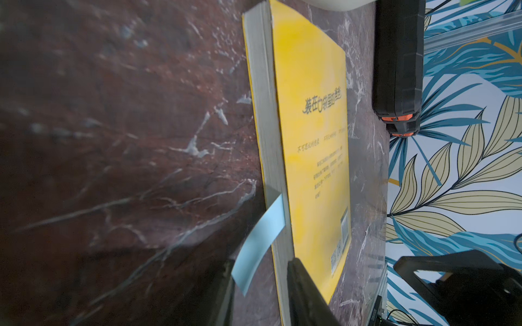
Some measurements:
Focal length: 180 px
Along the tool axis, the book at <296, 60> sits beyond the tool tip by 61 mm.
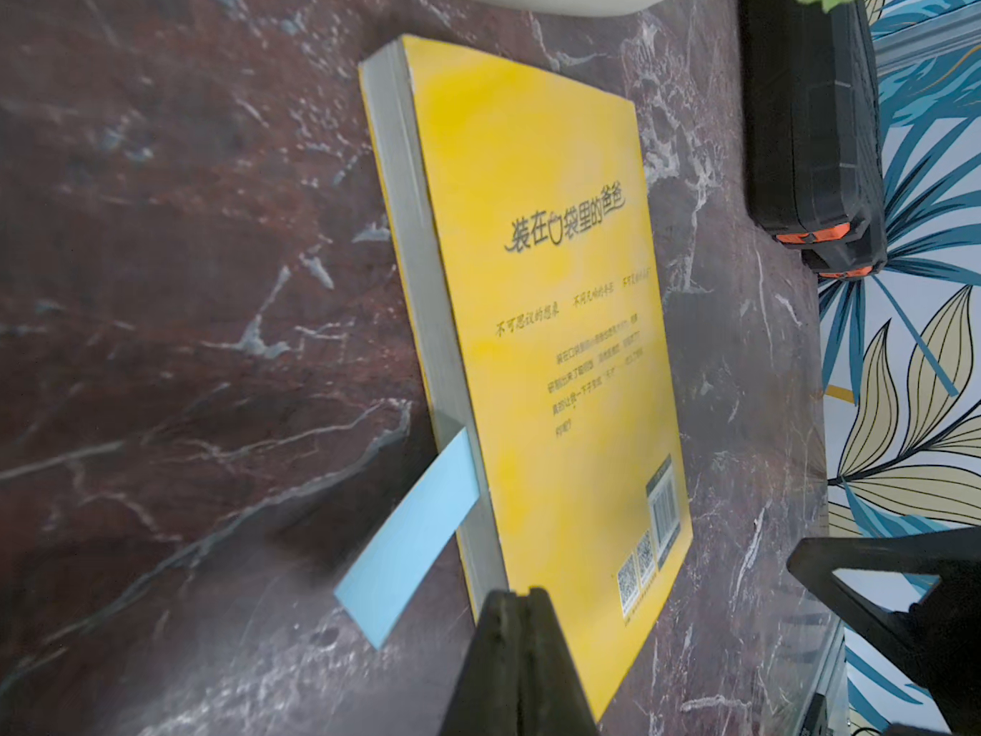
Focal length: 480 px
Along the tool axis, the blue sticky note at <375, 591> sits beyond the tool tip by 13 mm.
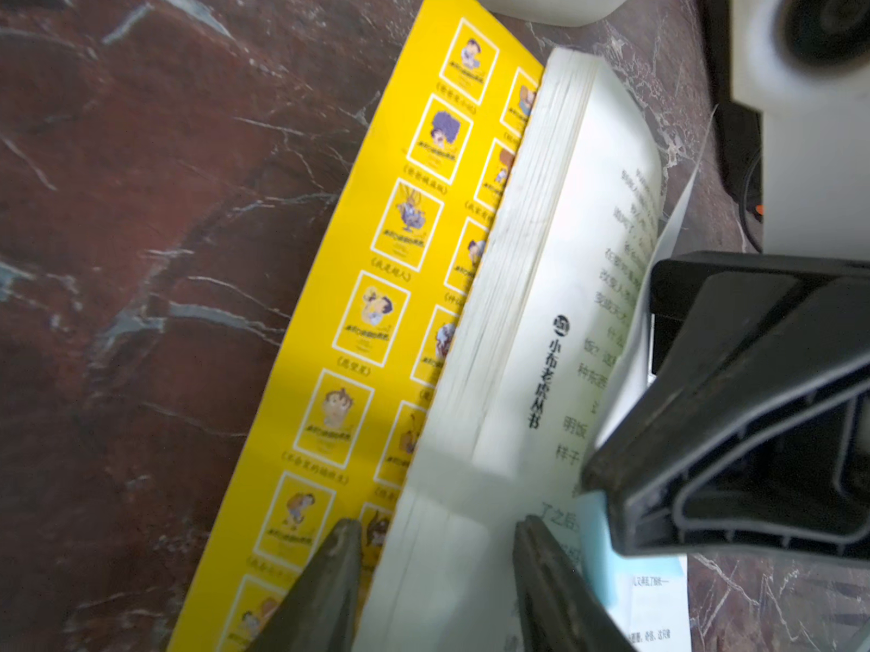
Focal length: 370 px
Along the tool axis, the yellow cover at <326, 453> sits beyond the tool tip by 10 mm.
